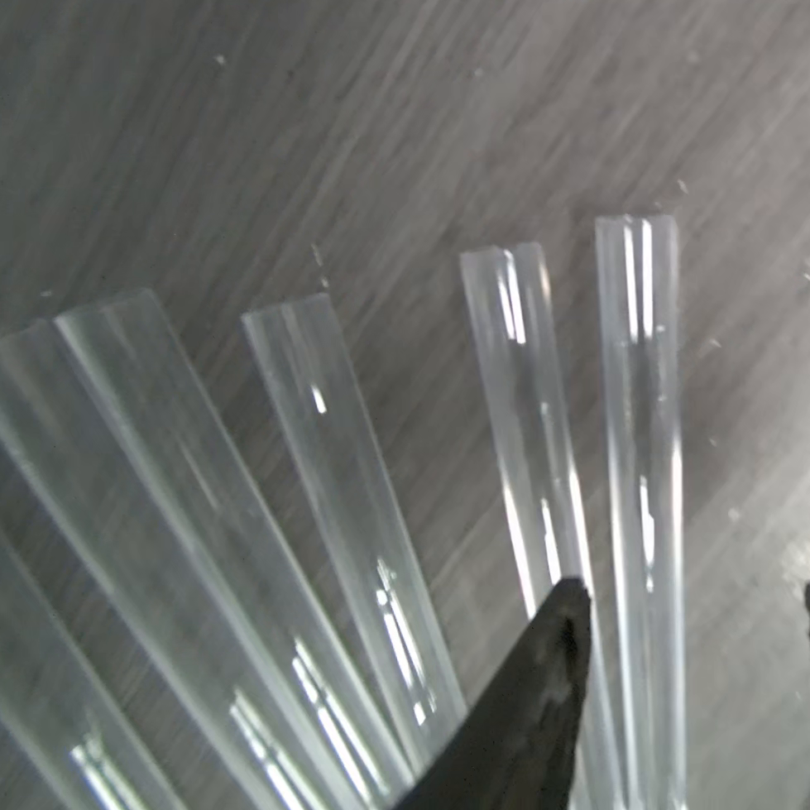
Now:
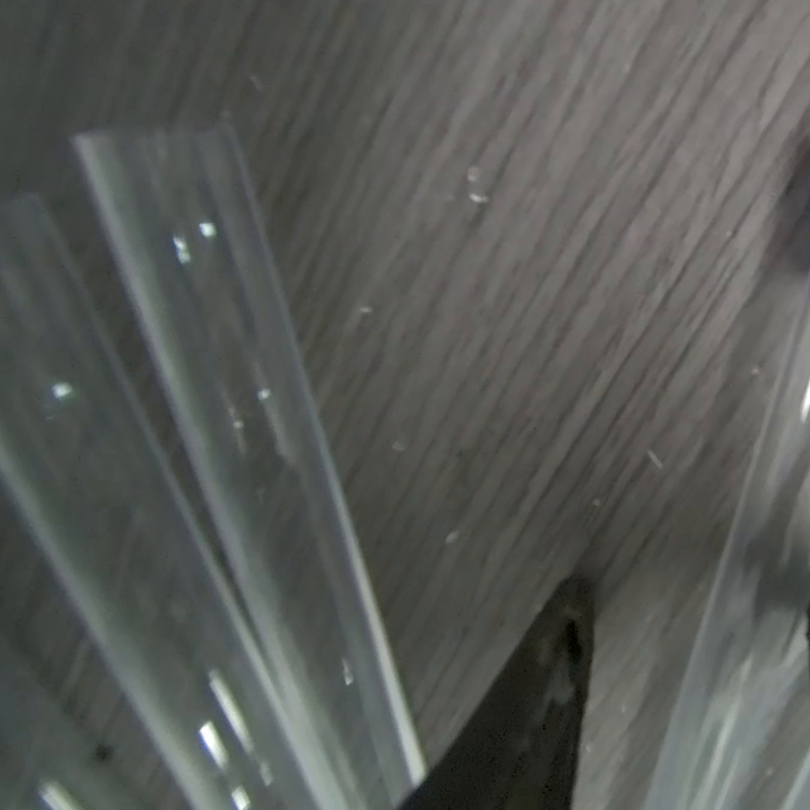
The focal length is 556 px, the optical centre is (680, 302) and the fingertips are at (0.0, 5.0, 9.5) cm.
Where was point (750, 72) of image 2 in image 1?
out of view
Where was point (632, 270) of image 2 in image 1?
out of view
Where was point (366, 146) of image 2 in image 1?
[743, 232]
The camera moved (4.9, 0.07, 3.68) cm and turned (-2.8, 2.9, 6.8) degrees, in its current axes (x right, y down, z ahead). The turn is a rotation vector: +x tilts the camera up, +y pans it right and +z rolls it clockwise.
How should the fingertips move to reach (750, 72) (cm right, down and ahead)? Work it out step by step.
In image 1: out of view, so can't triangulate
Estimated depth ~ 7.7 cm
Right of the camera ~ 1.0 cm
Down from the camera ~ -3.0 cm
From the fingertips = (right, down, depth) - fingertips = (1.0, -3.0, 7.7) - (0.0, 5.0, 9.5) = (1.0, -8.0, -1.8) cm
Between the fingers? no
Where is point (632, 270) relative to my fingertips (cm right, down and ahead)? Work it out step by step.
In image 1: out of view, so can't triangulate
Estimated depth ~ 8.3 cm
Right of the camera = (x - centre x) * depth / focal length = (632 - 680) * 8.3 / 556 = -0.7 cm
Down from the camera = (y - centre y) * depth / focal length = (270 - 302) * 8.3 / 556 = -0.5 cm
From the fingertips = (right, down, depth) - fingertips = (-0.7, -0.5, 8.3) - (0.0, 5.0, 9.5) = (-0.7, -5.5, -1.2) cm
Between the fingers? no
